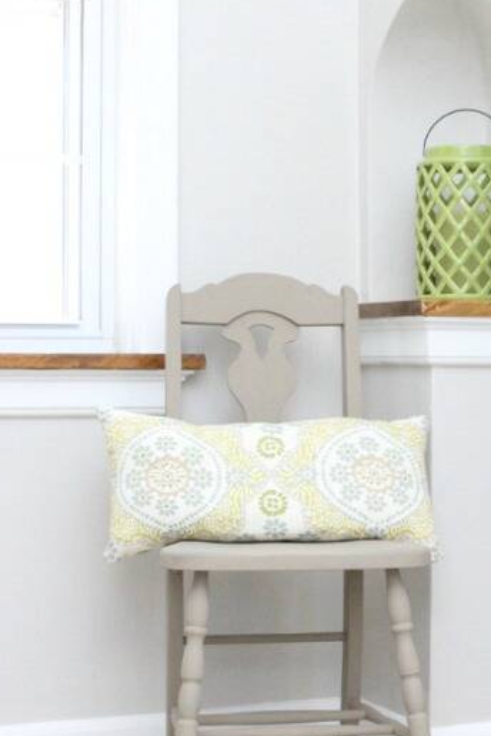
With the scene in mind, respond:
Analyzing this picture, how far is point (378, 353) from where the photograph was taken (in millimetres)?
3220

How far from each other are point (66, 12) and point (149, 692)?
145 cm

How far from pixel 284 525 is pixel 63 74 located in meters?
1.16

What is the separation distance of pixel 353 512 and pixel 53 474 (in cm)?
71

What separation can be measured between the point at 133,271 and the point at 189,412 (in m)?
0.32

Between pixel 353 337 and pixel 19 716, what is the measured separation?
1.03 meters

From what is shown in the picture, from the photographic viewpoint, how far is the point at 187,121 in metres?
3.23

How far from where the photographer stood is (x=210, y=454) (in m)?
2.72

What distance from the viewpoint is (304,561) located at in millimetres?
2582

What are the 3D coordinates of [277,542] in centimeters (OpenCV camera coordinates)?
(6, 31, 269)

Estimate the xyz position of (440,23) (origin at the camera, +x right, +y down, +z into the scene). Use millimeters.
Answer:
(434, -766, 3375)

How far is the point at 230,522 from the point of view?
267cm

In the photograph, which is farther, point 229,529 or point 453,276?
point 453,276

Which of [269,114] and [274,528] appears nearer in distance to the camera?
[274,528]

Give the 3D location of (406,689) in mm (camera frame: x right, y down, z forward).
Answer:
(280, 560, 2606)

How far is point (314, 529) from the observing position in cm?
268

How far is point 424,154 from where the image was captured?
129 inches

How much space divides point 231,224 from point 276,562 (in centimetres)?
95

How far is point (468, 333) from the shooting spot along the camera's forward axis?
3.06 m

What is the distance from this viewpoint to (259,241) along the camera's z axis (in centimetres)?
329

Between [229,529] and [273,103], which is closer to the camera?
[229,529]
